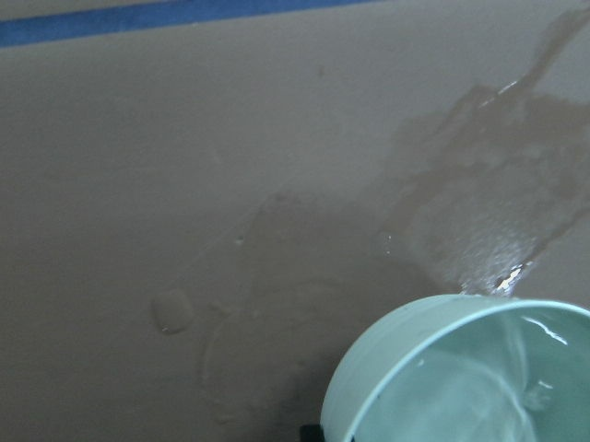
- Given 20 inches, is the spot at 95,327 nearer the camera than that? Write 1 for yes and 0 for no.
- 1
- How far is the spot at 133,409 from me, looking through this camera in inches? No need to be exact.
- 7 inches
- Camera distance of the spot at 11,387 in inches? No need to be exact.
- 7 inches
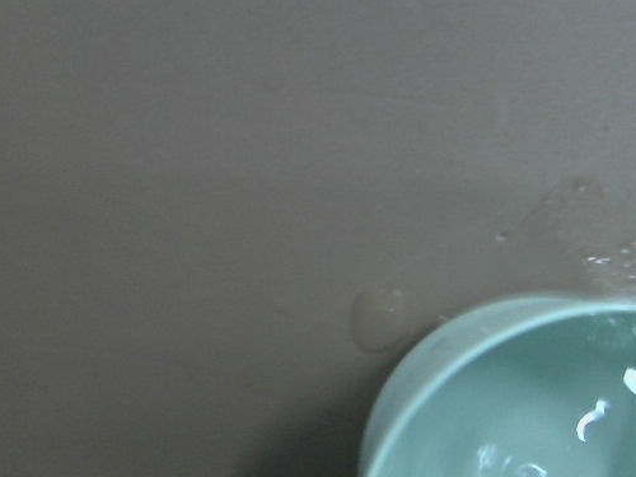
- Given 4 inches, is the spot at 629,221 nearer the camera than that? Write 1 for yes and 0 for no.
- 0
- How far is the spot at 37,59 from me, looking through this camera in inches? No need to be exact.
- 6 inches
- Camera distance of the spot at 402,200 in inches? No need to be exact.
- 7 inches
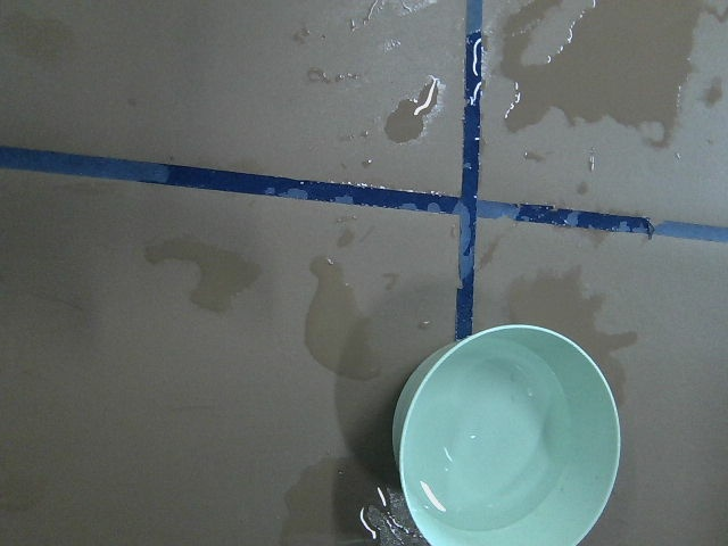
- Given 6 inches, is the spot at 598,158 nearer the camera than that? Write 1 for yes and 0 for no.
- 0
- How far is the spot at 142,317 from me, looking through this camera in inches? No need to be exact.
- 10 inches
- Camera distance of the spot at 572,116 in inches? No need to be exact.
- 13 inches
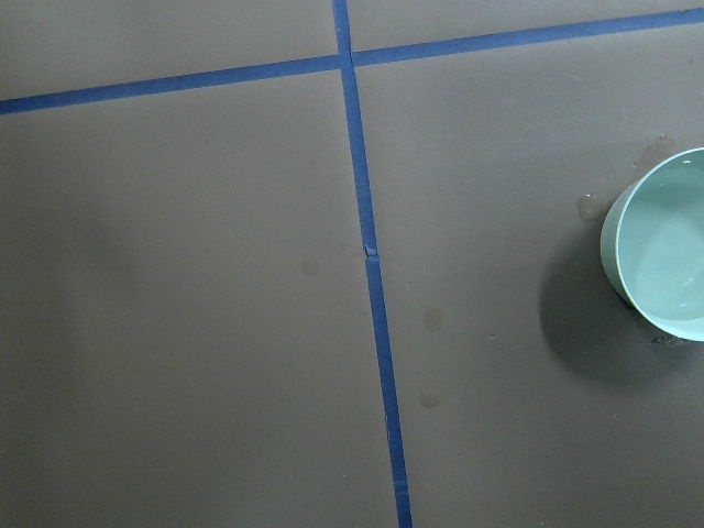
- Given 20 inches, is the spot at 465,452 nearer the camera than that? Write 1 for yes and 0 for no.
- 1
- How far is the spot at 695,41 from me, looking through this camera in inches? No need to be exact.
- 14 inches
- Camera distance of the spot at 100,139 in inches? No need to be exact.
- 14 inches
